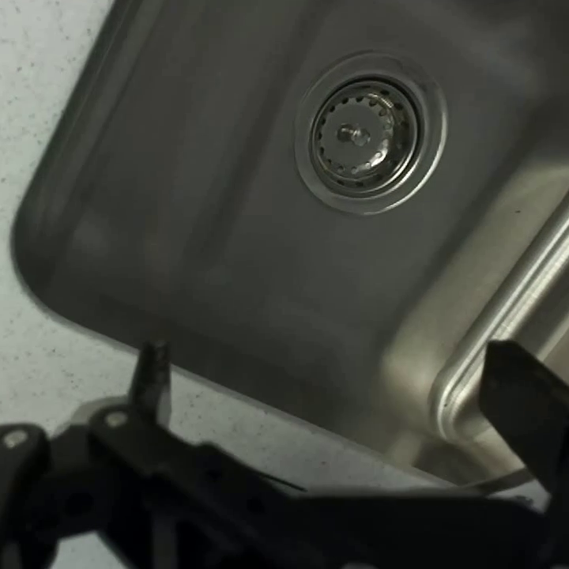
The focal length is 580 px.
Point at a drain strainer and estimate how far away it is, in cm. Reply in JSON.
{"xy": [371, 115], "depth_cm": 43.4}
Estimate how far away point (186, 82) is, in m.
0.393
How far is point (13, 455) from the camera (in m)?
0.103
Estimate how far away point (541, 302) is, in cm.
45.5
